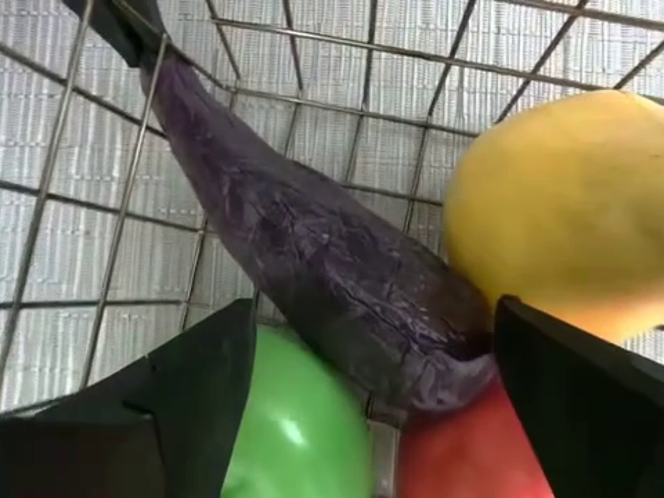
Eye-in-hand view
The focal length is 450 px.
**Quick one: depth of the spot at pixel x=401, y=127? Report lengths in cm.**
17.3 centimeters.

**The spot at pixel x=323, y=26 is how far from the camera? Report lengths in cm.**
17.7 centimeters.

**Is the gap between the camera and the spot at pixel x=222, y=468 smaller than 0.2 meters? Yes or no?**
Yes.

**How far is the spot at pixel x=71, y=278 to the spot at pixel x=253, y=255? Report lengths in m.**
0.104 meters.

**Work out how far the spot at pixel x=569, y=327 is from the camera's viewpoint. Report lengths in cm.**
8.6 centimeters.

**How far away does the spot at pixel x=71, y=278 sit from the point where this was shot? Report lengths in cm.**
18.1 centimeters.

